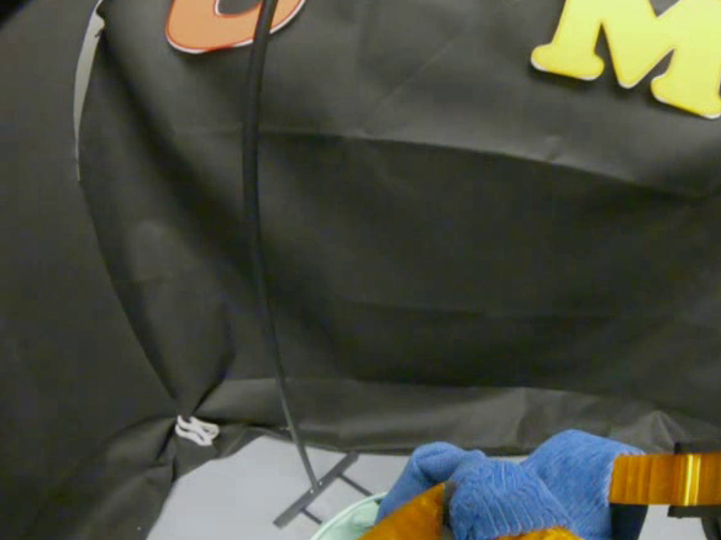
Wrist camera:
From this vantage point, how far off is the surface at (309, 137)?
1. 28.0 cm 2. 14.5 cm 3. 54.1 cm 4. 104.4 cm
3. 54.1 cm
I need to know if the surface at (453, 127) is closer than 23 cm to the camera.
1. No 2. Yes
1. No
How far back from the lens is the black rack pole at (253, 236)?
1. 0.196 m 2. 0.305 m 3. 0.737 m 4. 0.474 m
4. 0.474 m
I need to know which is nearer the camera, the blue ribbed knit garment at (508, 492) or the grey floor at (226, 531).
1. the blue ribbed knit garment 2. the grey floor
1. the blue ribbed knit garment
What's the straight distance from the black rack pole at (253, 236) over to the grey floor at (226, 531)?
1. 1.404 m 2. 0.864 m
2. 0.864 m
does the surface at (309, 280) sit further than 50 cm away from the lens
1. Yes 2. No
1. Yes
